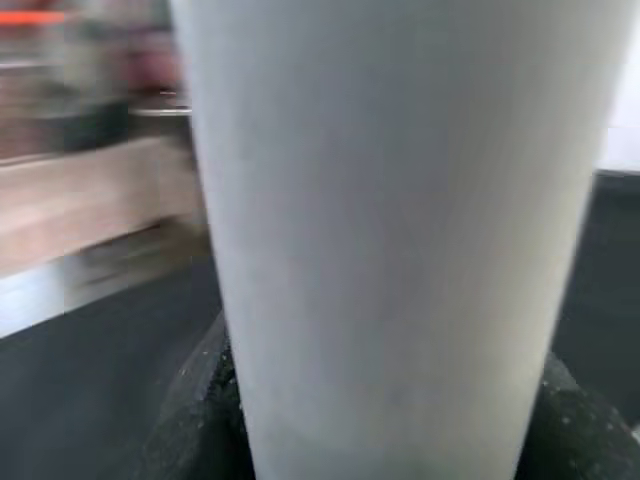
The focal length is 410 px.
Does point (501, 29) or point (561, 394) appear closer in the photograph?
point (501, 29)

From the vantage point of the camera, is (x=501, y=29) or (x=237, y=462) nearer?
(x=501, y=29)

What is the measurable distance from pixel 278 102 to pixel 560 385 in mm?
59

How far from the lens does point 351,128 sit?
0.041 m

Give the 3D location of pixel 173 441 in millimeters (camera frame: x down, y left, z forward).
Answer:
(29, 20, 56)

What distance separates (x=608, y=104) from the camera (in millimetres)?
45

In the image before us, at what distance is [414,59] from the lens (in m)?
0.038

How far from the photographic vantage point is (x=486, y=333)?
2.09 inches

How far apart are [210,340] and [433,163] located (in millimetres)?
49

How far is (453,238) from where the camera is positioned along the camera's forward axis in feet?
0.153

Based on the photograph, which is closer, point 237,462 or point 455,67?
point 455,67

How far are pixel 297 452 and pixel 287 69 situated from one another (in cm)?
5.0

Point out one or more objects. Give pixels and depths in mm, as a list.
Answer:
- leg (389,229): 46 mm

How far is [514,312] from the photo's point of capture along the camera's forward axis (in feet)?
0.174

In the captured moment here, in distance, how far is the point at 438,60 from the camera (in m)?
0.038

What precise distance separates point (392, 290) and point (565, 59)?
30 mm

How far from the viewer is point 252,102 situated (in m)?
0.043

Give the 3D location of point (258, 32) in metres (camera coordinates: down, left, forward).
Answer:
(-0.020, 0.006, 0.039)
